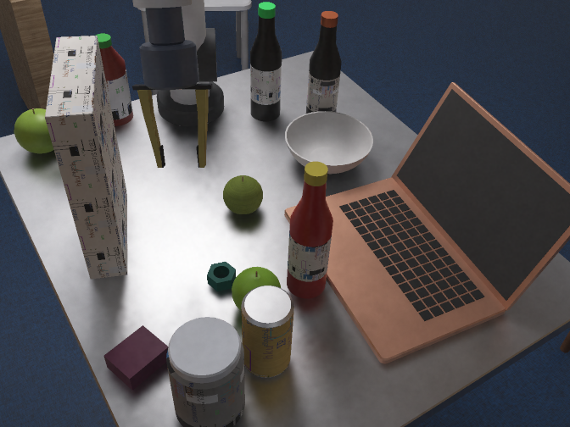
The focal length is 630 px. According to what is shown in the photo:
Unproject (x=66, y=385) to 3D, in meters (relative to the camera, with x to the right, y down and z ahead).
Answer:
(-0.603, 0.475, 1.776)

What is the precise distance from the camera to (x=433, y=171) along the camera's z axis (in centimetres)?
106.1

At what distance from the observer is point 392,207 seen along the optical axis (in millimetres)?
1083

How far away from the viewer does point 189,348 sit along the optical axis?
0.721m

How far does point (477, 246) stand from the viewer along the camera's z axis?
3.215 ft

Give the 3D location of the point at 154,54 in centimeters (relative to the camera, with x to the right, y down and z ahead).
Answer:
(-17.2, -21.1, 84.6)

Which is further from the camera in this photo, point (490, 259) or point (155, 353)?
point (490, 259)

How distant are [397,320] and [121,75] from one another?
2.209ft

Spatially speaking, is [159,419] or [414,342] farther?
[414,342]

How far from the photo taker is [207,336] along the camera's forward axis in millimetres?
733

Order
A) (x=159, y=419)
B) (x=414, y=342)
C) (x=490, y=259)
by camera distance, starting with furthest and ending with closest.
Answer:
(x=490, y=259) → (x=414, y=342) → (x=159, y=419)

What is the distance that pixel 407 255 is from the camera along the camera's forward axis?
1002 mm

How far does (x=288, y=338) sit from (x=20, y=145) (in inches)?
25.31

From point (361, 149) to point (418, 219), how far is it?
0.629 ft

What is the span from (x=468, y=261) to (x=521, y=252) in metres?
0.096

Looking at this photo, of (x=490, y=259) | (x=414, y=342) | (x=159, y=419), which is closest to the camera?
(x=159, y=419)

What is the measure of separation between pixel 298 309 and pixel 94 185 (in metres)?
0.337

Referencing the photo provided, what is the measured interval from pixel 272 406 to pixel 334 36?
658mm

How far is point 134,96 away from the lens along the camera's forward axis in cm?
278.4

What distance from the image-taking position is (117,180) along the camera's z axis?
3.166 feet

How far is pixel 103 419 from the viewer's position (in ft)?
5.594

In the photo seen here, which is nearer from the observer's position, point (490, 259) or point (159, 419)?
point (159, 419)

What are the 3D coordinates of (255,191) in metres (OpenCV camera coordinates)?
(-0.048, -0.037, 1.040)
